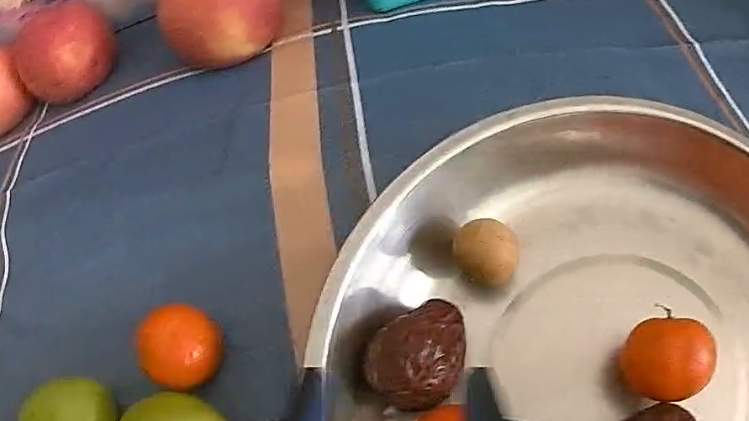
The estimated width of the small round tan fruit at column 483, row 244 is 26 millimeters.
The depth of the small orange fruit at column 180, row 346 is 187 millimeters.
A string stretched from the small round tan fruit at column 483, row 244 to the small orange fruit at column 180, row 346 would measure 124 millimeters.
